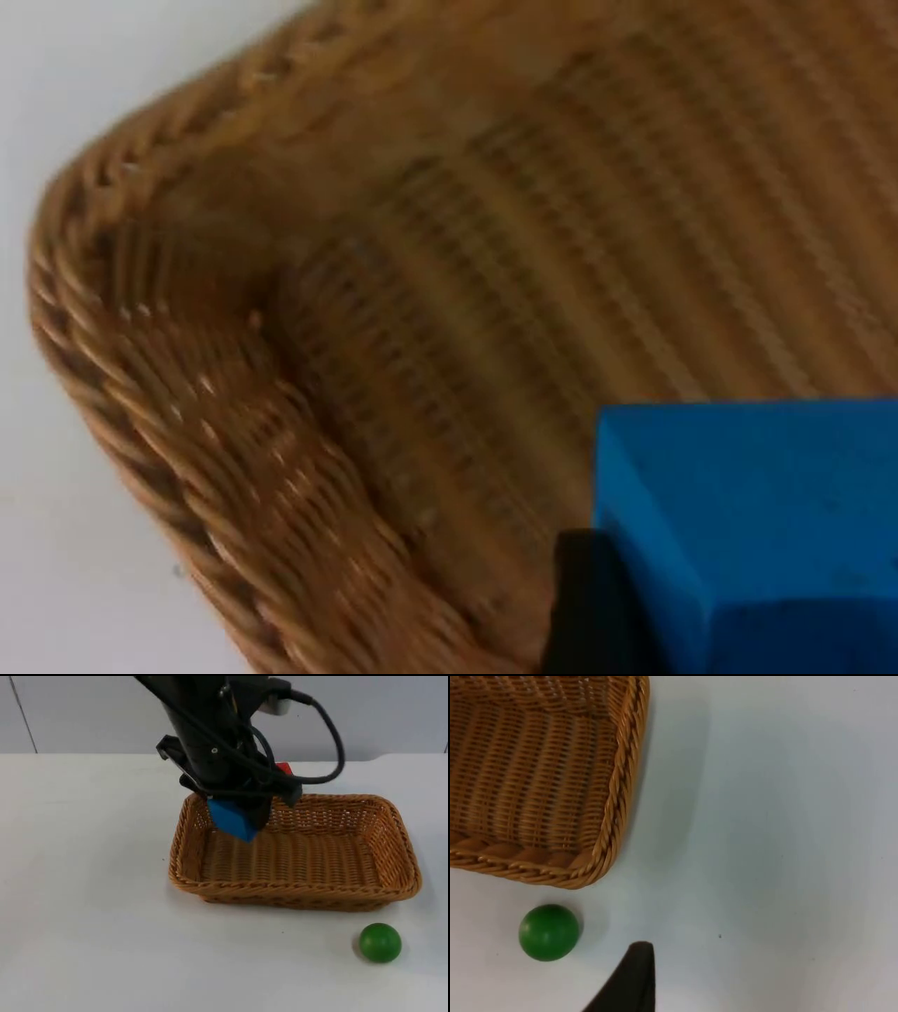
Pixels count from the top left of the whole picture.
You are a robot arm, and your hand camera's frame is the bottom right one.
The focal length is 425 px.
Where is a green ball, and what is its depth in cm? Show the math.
Location: (549, 933)
Edge pixels: (519, 933), (580, 933)
Size in the image = 580 − 519 = 61 px
Physical size ≈ 4.5 cm
Depth = focal length × physical size ÷ size in the image = 425 × 4.5 ÷ 61 = 31.4 cm
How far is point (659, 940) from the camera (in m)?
0.346
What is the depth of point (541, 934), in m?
0.319
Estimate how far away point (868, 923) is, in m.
0.340
